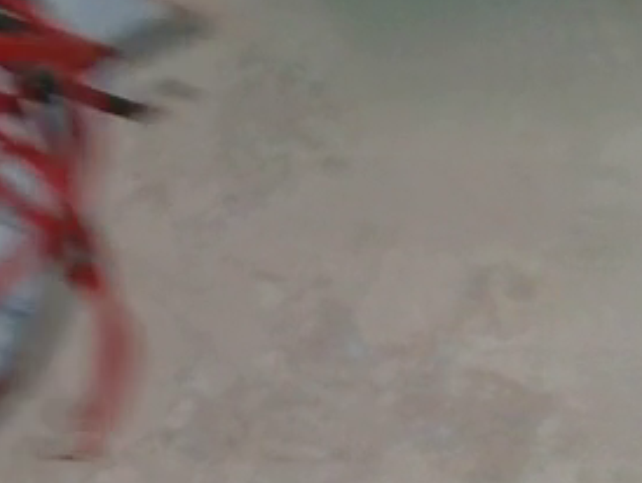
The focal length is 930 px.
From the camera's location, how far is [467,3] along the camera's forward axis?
1.457 feet

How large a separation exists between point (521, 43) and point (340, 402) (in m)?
0.167

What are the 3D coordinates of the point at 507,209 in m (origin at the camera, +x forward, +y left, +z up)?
(0.379, -0.071, 0.011)

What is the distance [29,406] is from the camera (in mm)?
602

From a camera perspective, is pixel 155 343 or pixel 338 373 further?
pixel 155 343

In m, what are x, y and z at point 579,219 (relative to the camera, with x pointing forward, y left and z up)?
(0.354, -0.092, 0.007)

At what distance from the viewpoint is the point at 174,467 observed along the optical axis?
18.20 inches

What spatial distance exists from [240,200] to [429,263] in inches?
5.96

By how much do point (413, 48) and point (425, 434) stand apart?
0.191 m

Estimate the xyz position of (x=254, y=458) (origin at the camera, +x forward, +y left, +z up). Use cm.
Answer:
(42.3, 3.1, -10.1)

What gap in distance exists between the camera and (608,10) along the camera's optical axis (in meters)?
0.385

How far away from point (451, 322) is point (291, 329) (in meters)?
0.092

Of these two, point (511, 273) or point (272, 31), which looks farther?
point (272, 31)

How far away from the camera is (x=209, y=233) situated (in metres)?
0.522

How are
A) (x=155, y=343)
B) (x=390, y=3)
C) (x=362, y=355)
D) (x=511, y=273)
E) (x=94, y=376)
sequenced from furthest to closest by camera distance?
(x=94, y=376) → (x=155, y=343) → (x=390, y=3) → (x=362, y=355) → (x=511, y=273)

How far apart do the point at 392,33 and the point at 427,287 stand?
14.6 cm

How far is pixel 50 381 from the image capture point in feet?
1.944

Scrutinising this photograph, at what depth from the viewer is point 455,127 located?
1.372ft

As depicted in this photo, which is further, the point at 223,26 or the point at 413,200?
the point at 223,26

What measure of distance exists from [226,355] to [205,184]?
4.80 inches

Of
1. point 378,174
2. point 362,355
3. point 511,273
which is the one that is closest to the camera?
point 511,273

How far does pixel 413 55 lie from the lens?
0.456m

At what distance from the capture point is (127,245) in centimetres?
58.7
